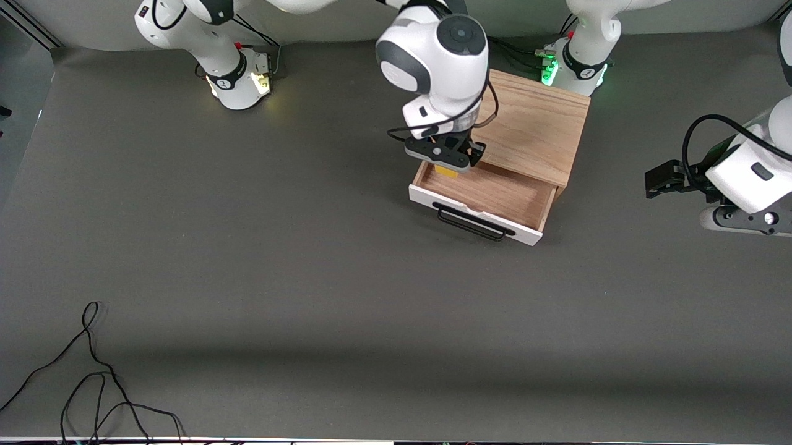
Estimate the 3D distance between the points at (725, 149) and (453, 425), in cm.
76.4
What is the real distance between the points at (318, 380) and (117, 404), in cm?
48.7
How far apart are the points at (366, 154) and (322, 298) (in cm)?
44.0
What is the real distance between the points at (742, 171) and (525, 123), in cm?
56.9
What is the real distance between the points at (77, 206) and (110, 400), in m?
0.572
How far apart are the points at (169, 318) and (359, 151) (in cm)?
68.1
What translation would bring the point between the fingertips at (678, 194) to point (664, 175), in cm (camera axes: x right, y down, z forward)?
-7.3, -2.1, -7.7
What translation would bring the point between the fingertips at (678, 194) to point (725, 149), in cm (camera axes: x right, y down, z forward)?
-4.2, -4.5, -14.1
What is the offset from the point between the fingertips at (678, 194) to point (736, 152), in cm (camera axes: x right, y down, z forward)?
-7.6, -3.1, -19.6
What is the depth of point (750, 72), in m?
1.234
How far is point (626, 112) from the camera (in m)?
1.204
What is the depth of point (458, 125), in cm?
67.3
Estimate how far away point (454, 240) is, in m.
1.089
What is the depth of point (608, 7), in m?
0.915
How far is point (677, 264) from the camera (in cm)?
103.7
